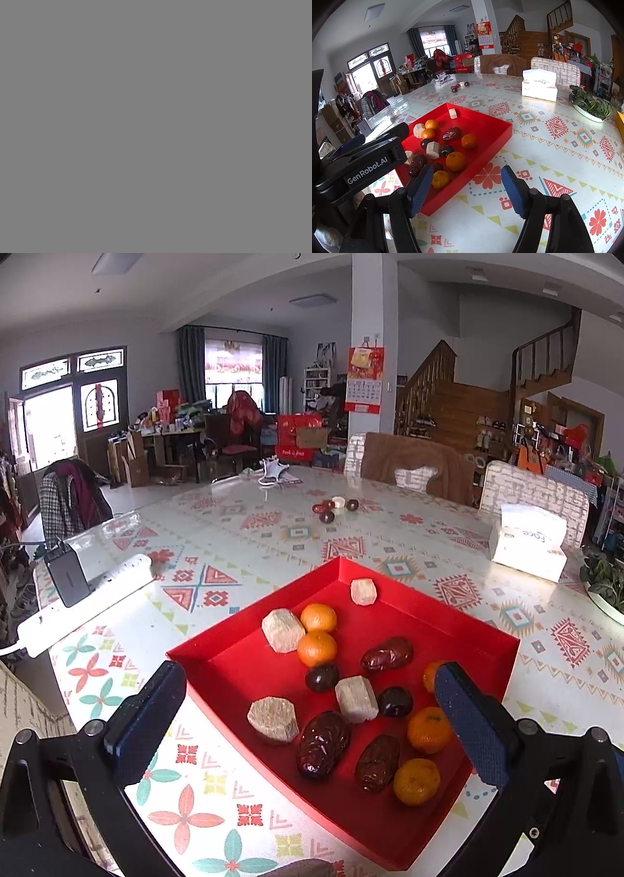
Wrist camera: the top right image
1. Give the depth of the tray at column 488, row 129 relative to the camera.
29.0 centimetres
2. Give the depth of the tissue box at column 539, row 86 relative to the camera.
35.9 centimetres
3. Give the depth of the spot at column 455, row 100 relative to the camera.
48.3 centimetres
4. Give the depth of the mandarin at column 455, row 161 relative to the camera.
19.6 centimetres
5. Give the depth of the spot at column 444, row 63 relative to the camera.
338.0 centimetres
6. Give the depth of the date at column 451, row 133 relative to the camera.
26.6 centimetres
